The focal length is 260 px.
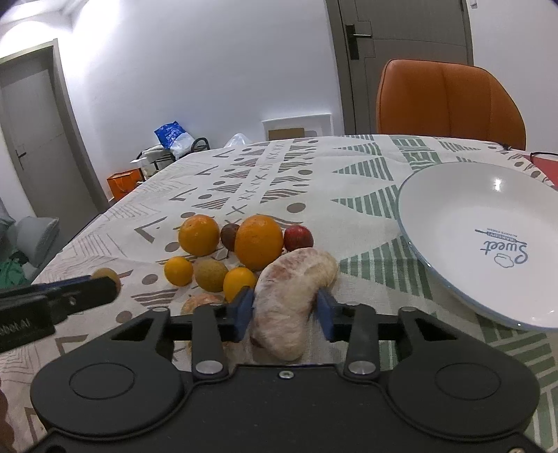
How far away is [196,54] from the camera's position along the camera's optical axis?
4.793ft

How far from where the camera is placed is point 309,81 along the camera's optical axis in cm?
145.4

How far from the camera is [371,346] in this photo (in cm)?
6.5

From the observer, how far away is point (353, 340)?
0.070 m

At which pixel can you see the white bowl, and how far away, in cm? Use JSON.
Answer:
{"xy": [488, 240], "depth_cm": 17.5}

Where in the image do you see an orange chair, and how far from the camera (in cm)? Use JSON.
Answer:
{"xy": [450, 101], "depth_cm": 57.1}

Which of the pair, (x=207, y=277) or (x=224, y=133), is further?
(x=224, y=133)

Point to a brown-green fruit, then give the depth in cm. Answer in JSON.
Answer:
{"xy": [211, 274], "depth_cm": 18.8}

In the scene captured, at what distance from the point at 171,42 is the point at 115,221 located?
184.6 centimetres

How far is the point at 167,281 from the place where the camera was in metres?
0.216

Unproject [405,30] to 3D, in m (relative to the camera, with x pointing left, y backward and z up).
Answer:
(-0.707, -1.089, 1.192)

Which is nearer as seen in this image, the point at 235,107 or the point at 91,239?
the point at 91,239

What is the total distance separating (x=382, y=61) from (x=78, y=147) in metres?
2.726

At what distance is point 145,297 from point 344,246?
0.588 feet

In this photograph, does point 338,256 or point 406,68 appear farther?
point 406,68

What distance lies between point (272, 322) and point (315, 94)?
1.662 metres

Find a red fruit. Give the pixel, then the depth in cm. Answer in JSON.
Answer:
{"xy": [298, 237], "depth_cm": 20.8}

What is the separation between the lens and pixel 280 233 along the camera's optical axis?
19.9 centimetres

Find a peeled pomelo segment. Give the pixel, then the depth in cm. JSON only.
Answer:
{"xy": [293, 296], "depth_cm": 12.7}

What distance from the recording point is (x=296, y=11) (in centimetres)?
117.8

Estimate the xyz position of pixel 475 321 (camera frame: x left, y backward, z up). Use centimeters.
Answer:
(-12.2, -12.7, -5.9)

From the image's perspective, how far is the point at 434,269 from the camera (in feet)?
0.411
